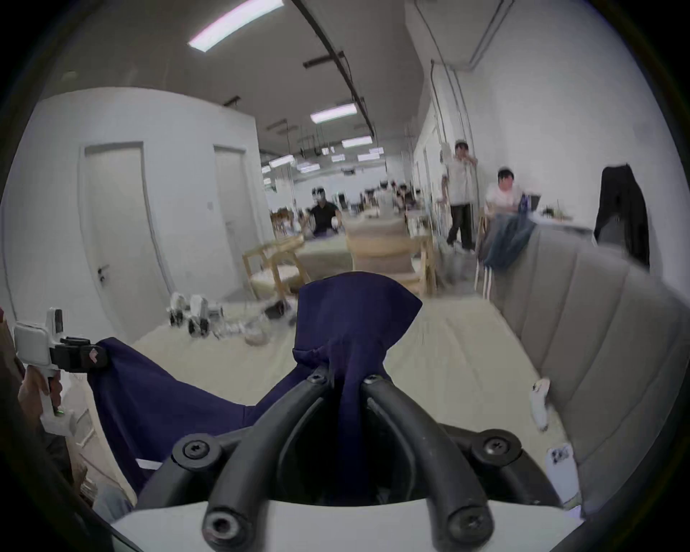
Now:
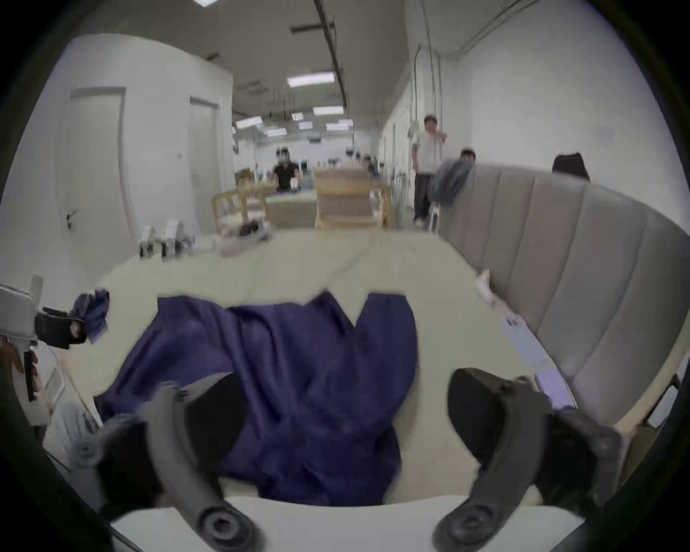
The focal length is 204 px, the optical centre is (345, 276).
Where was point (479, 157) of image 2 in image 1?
[517, 177]
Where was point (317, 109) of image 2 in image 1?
[345, 142]
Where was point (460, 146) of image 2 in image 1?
[497, 167]
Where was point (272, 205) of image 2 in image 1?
[305, 259]
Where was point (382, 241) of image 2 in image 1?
[426, 327]
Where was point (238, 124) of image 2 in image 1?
[271, 164]
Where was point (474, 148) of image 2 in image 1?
[511, 167]
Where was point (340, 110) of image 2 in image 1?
[368, 140]
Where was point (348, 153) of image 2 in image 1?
[383, 186]
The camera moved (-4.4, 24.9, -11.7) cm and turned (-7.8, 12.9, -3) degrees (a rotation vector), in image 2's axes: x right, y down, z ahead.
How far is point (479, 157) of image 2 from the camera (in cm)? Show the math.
Match in image 1: (517, 177)
Lens distortion: too large to triangulate
Depth by eye: about 223.1 cm
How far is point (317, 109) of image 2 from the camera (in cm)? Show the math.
Match in image 1: (345, 142)
Lens distortion: too large to triangulate
Depth by eye: about 575.6 cm
